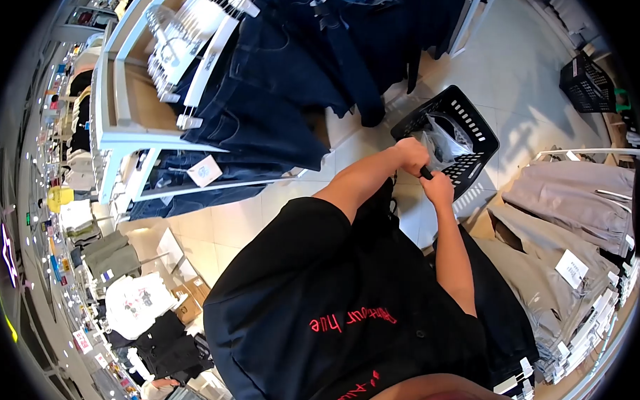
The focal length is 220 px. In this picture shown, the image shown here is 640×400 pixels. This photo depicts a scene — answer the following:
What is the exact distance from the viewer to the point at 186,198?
2.263ft

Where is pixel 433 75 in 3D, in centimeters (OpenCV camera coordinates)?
(79.4, -88.2, 118.4)

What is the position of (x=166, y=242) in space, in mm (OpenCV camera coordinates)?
(-1808, 486, 2051)

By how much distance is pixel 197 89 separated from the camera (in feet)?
1.13

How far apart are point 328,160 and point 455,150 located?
0.83 meters

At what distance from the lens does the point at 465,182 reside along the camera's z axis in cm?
79.1

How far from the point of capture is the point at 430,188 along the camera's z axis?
536 mm

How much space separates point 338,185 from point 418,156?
11.62 inches

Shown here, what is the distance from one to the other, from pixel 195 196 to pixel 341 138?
0.98 metres

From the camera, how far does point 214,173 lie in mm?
663

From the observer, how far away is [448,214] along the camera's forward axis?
18.63 inches

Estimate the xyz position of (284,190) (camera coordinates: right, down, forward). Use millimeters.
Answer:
(-255, -70, 1552)

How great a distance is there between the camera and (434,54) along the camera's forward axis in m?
1.08

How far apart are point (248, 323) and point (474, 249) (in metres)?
1.00

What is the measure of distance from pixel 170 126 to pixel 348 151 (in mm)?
1189

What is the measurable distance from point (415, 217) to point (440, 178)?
0.92m

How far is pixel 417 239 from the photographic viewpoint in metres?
1.33

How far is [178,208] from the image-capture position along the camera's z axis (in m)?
0.69

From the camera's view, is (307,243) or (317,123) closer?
(307,243)
